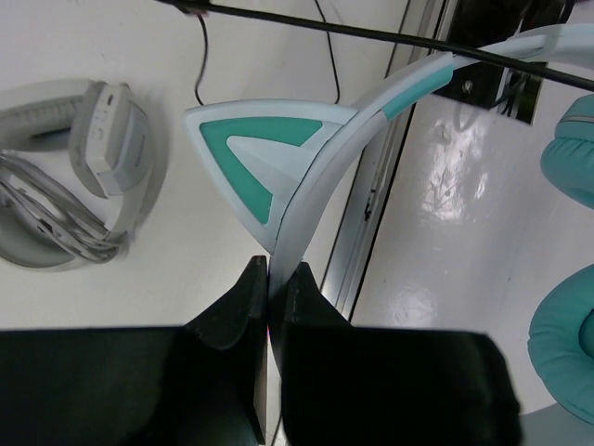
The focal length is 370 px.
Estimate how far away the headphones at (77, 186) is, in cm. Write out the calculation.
Physical span ≈ 18.1 cm
Edge pixels: (77, 80), (77, 256)
Span in pixels = 256 - 80 = 176 px
Distance = focal length · physical span / span in pixels = 370 · 18.1 / 176 = 38.1 cm
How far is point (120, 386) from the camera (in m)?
0.03
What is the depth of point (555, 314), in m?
0.17
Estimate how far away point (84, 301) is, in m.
0.42
